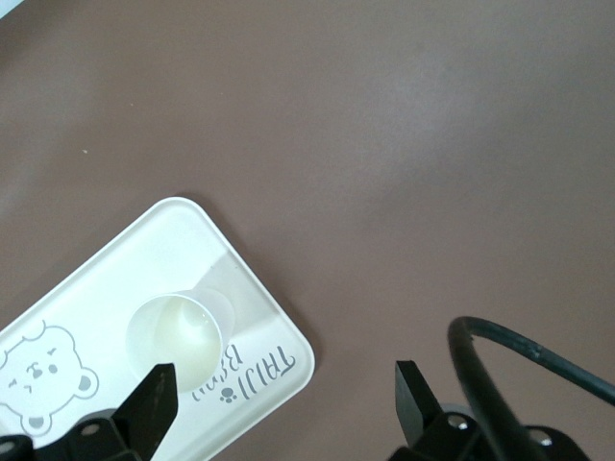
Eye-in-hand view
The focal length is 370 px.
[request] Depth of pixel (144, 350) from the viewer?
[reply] It's about 30.3 cm away.
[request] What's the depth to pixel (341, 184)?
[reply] Somewhere near 35.0 cm.
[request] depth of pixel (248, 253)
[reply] Looks like 35.6 cm.
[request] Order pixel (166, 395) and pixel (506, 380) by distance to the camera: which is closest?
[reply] Pretty sure it's pixel (166, 395).
